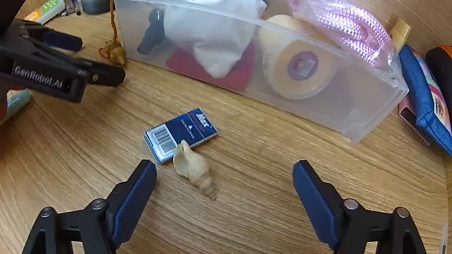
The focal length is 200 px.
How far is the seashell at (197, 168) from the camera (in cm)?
12.9
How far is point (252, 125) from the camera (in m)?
0.16
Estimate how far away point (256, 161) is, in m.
0.14
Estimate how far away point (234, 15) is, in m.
0.12
